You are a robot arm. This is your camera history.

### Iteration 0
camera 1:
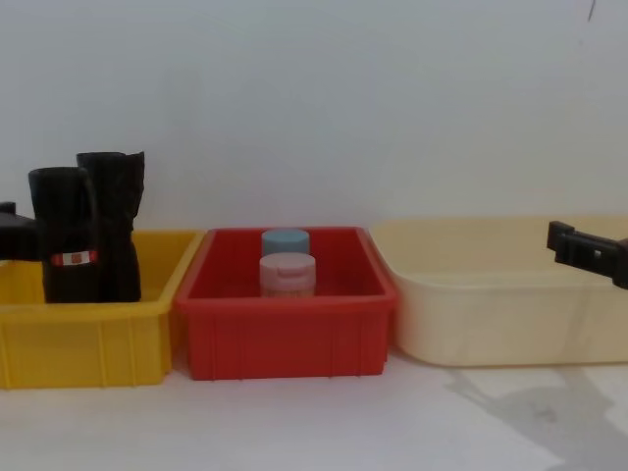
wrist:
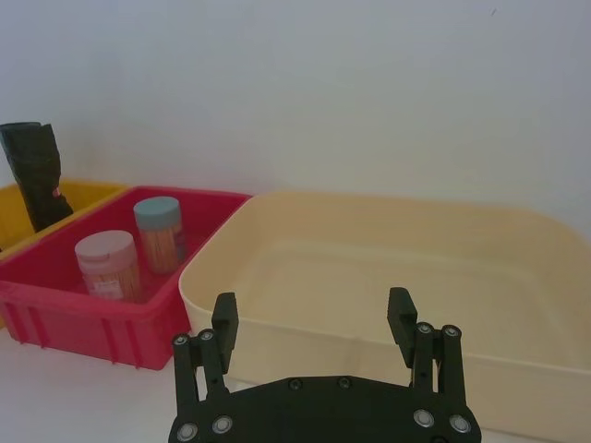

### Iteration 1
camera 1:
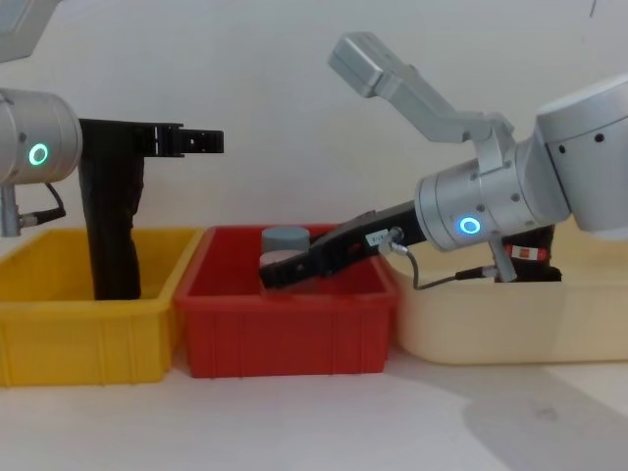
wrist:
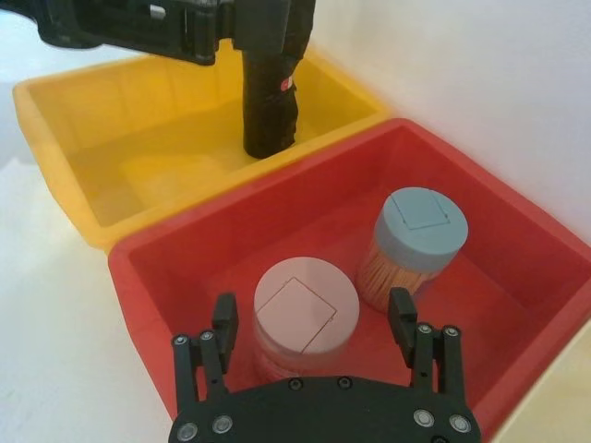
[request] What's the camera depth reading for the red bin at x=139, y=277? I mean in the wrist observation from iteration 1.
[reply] The red bin at x=139, y=277 is at a depth of 0.186 meters.
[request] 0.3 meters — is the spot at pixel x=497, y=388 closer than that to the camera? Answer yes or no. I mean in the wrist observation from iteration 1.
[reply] yes
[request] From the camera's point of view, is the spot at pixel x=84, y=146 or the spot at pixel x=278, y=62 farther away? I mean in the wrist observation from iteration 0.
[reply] Between the spot at pixel x=84, y=146 and the spot at pixel x=278, y=62, the one that lies farther from the camera is the spot at pixel x=84, y=146.
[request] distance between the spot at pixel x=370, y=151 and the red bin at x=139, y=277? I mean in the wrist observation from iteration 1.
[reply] Going straight from the spot at pixel x=370, y=151 to the red bin at x=139, y=277 covers 0.188 meters.
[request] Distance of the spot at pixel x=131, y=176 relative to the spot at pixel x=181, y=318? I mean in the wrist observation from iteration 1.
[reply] The spot at pixel x=131, y=176 lies at a distance from the spot at pixel x=181, y=318 of about 0.144 meters.
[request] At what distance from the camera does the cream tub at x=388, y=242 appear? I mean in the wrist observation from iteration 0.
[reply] The cream tub at x=388, y=242 appears at a camera distance of 0.462 meters.
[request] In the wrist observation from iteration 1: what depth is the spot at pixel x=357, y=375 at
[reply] The photo places the spot at pixel x=357, y=375 at a depth of 0.231 meters.
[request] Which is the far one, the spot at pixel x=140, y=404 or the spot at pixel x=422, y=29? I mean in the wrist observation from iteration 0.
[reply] Between the spot at pixel x=422, y=29 and the spot at pixel x=140, y=404, the one that lies farther from the camera is the spot at pixel x=422, y=29.
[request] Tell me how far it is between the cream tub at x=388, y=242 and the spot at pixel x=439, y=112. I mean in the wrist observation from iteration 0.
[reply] The cream tub at x=388, y=242 and the spot at pixel x=439, y=112 sit about 0.165 meters from each other.
